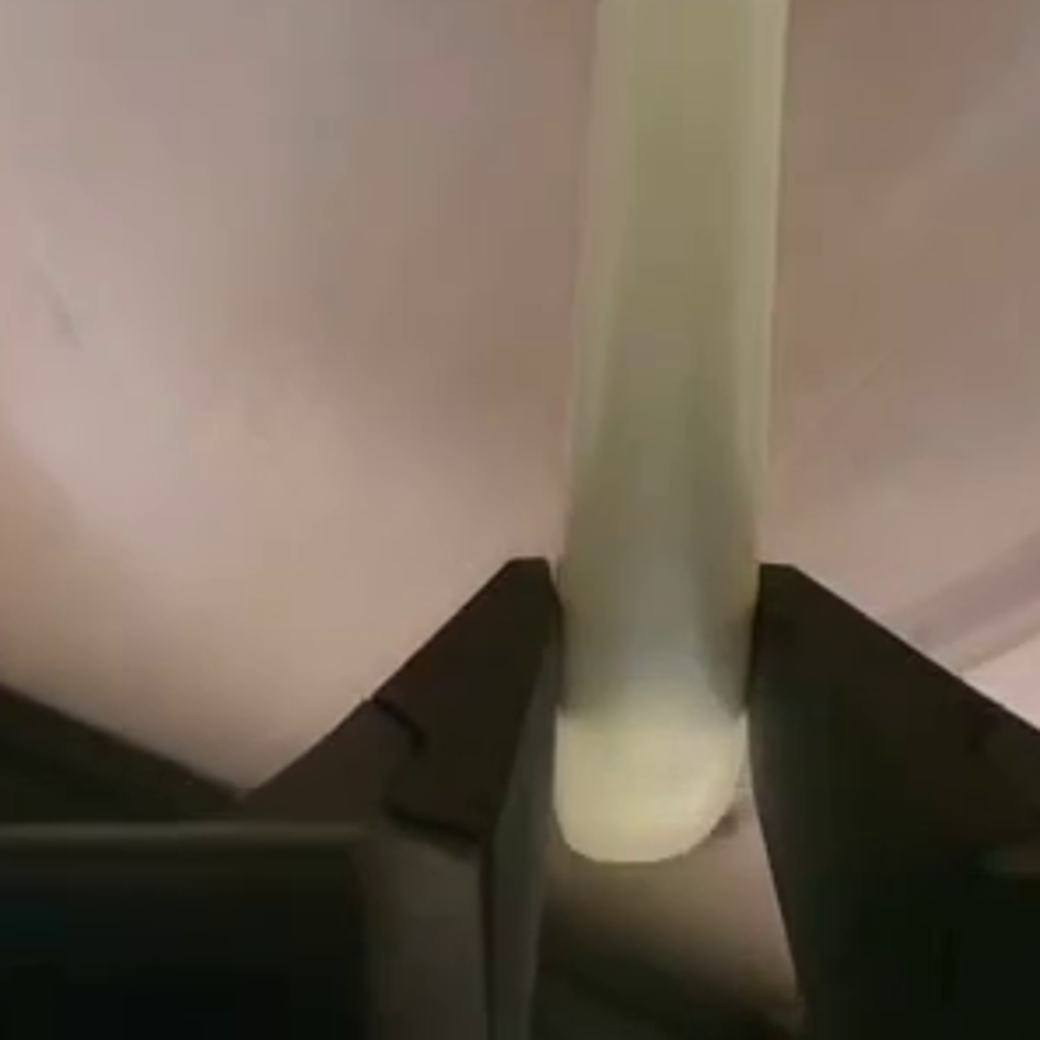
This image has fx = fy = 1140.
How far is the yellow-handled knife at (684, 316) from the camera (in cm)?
8.9
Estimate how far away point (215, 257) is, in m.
0.111
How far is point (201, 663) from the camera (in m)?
0.165
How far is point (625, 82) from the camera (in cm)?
8.0
